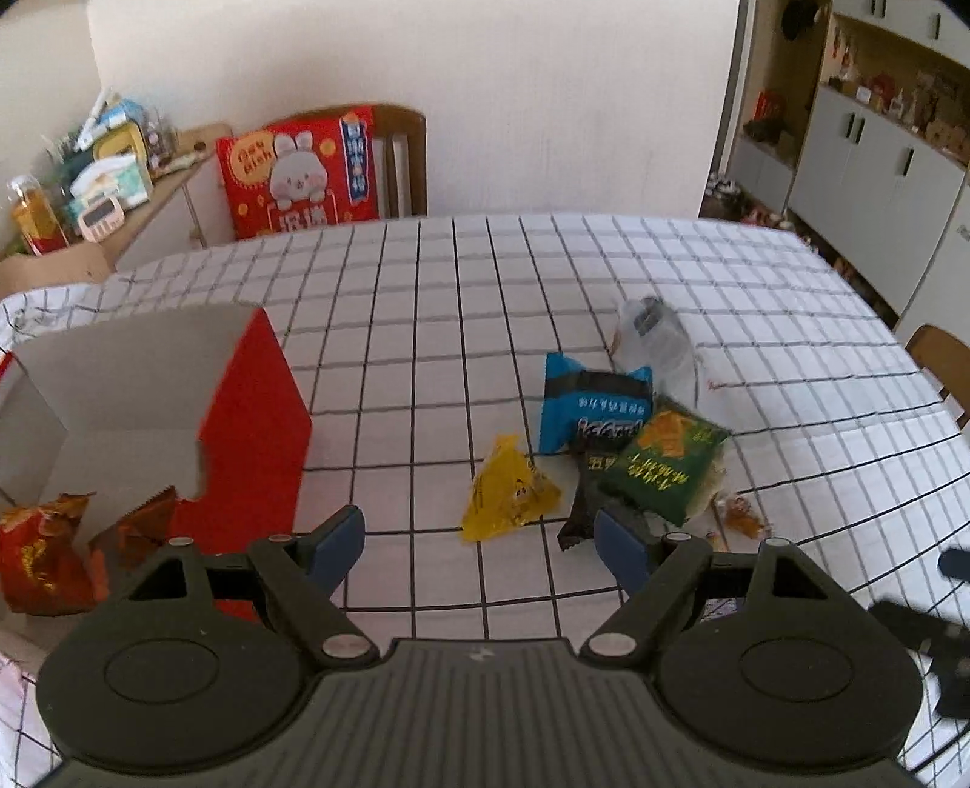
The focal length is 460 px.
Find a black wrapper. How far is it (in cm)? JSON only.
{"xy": [579, 516], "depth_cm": 23.4}
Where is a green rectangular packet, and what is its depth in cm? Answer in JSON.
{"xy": [664, 467], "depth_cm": 22.4}
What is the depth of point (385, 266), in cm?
42.2
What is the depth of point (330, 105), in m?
0.825
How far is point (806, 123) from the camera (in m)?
1.661
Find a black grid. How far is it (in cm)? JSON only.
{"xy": [425, 340], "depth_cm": 35.3}
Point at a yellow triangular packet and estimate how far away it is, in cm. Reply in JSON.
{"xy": [508, 491], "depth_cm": 23.8}
